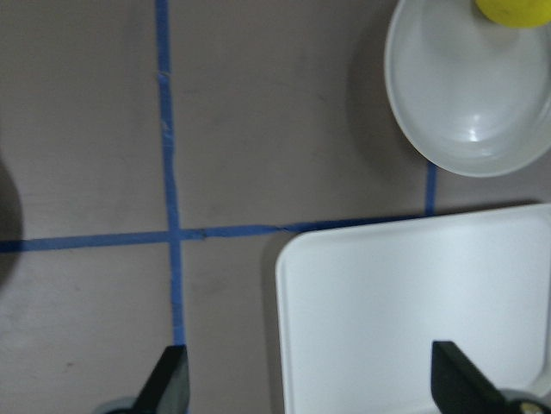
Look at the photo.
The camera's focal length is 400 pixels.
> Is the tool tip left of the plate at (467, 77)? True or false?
true
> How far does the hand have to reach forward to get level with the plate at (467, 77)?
21.9 centimetres or so.
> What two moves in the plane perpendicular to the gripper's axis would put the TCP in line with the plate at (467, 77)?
Move the gripper 15.9 centimetres to the right and 15.2 centimetres up.
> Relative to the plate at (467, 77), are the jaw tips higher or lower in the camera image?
The jaw tips are lower in the camera image.
